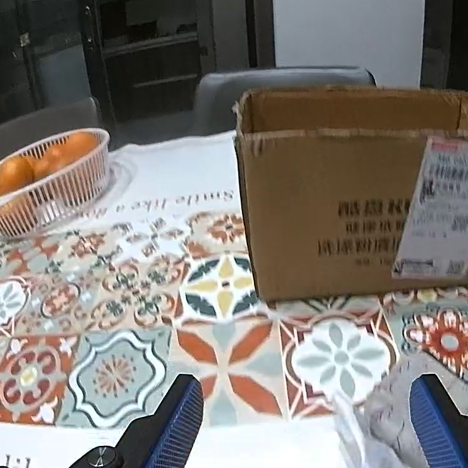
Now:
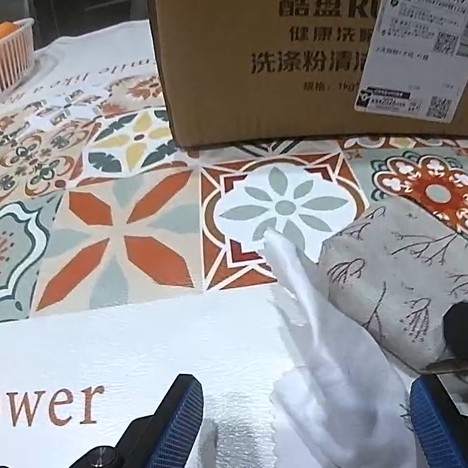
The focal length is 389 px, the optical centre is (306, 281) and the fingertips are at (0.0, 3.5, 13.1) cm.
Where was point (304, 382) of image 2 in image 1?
out of view
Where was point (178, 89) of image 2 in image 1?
[263, 264]
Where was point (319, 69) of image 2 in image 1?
[366, 251]
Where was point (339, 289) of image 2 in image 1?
[376, 425]
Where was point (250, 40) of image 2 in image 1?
[316, 230]
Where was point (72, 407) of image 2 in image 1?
out of view
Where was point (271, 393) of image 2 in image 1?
out of view
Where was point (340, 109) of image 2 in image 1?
[380, 276]
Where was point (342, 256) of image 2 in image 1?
[379, 405]
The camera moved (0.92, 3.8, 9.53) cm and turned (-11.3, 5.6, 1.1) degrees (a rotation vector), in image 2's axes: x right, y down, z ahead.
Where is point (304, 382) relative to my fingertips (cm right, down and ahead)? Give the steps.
Same point in image 1: out of view, so can't triangulate
Depth ≈ 13.1 cm
Right of the camera = (x - centre x) × depth / focal length = (304 - 306) × 13.1 / 389 = -0.1 cm
Down from the camera = (y - centre y) × depth / focal length = (382 - 281) × 13.1 / 389 = 3.4 cm
Offset = (right, down, depth) - fingertips = (-0.1, 3.4, 13.1) - (0.0, 3.5, 13.1) = (-0.1, -0.1, 0.0) cm
Between the fingers? yes
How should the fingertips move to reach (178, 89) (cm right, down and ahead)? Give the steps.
Same point in image 1: (263, 264)
Lens distortion: too large to triangulate
Depth ≈ 19.3 cm
Right of the camera ≈ -7.3 cm
Down from the camera ≈ -10.9 cm
Offset = (right, down, depth) - fingertips = (-7.3, -10.9, 19.3) - (0.0, 3.5, 13.1) = (-7.3, -14.4, 6.2) cm
Between the fingers? no
